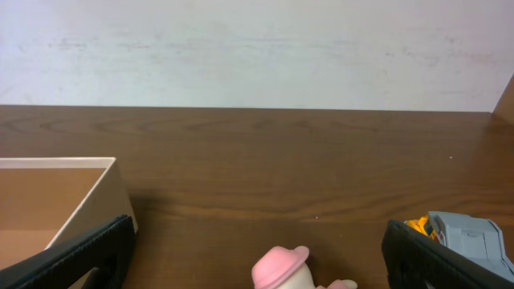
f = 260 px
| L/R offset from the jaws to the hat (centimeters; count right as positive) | +2.2 |
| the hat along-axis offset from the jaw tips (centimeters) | 8.5 |
